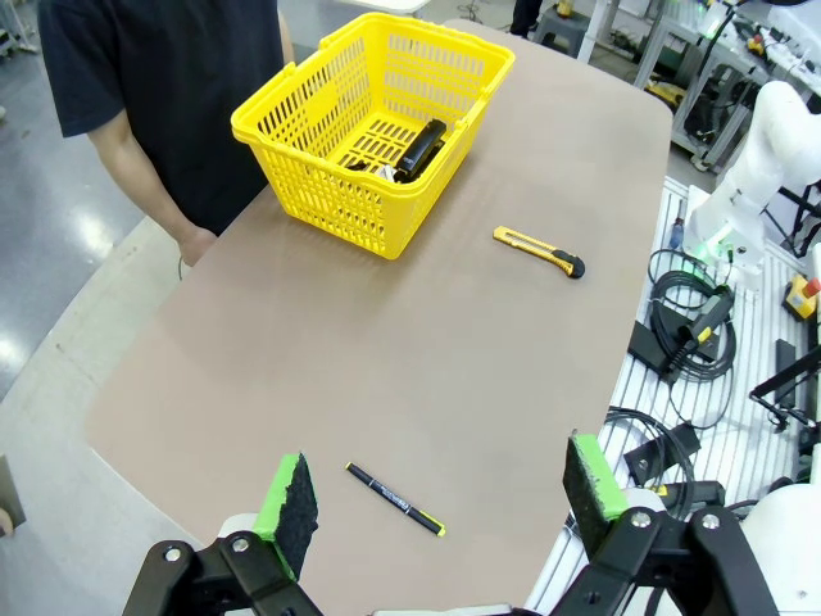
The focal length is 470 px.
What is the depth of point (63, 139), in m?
2.02
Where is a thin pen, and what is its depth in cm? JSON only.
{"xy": [394, 498], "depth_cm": 48.8}
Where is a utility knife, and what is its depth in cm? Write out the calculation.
Pixel: (539, 252)
Edge pixels: (496, 228), (584, 272)
Apparent span = √((584 − 496)² + (272 − 228)²) = 98 px
Physical span ≈ 14.6 cm
Depth = focal length × physical span / apparent span = 470 × 14.6 / 98 = 70.0 cm
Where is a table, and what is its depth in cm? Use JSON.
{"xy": [386, 348], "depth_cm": 58.1}
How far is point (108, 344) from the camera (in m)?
1.47
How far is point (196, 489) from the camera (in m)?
0.48
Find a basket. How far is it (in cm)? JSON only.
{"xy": [366, 126], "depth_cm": 75.8}
